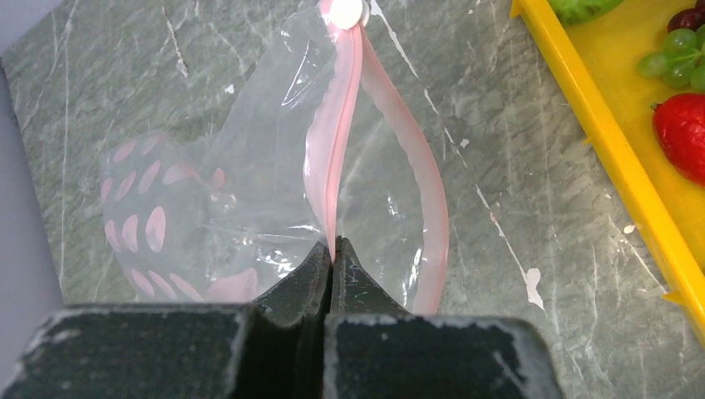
the surface at (536, 41) camera range: 11.7 in
less depth (the surface at (73, 253) vs the surface at (400, 38)): the surface at (400, 38)
nearer the camera, the surface at (501, 189) or the surface at (288, 25): the surface at (501, 189)
the surface at (46, 211) distance from lens: 18.6 in
the surface at (400, 38) ↔ the surface at (73, 253) distance: 18.5 in
the surface at (41, 62) observed depth: 19.6 in
measured distance the surface at (46, 211) to the surface at (501, 189): 22.0 in
